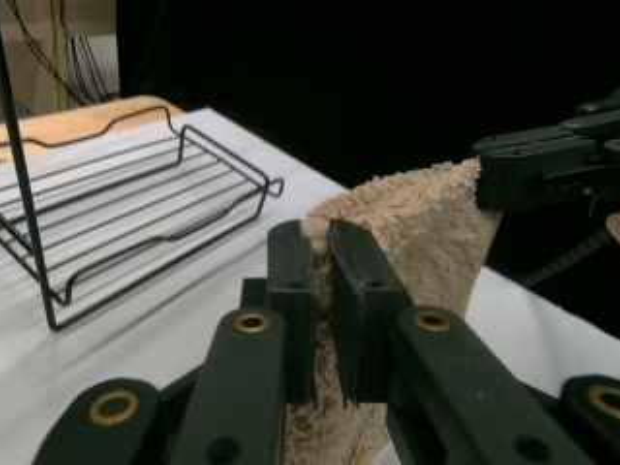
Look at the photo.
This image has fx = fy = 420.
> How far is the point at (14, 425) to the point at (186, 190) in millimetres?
236
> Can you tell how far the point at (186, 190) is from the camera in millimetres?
386
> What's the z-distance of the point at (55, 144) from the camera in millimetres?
382
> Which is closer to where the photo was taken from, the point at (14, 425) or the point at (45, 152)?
point at (14, 425)
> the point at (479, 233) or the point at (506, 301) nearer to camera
point at (479, 233)
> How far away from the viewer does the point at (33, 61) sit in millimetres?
1375
